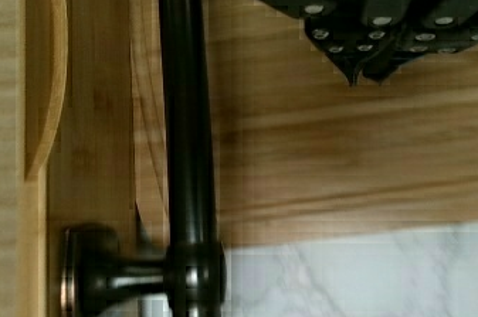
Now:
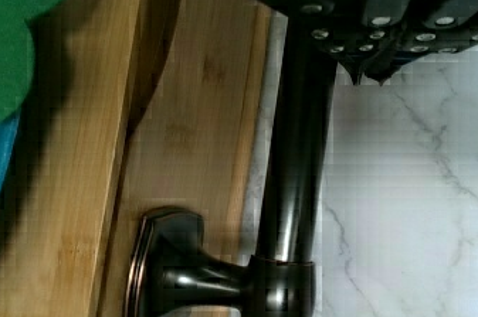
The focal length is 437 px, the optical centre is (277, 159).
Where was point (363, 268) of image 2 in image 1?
out of view
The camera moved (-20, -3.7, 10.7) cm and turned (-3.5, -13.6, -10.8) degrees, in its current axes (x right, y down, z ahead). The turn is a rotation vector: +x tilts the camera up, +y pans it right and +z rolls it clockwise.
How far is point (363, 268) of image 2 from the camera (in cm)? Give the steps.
Match in image 1: out of view, so can't triangulate
Estimated depth ≈ 23.1 cm
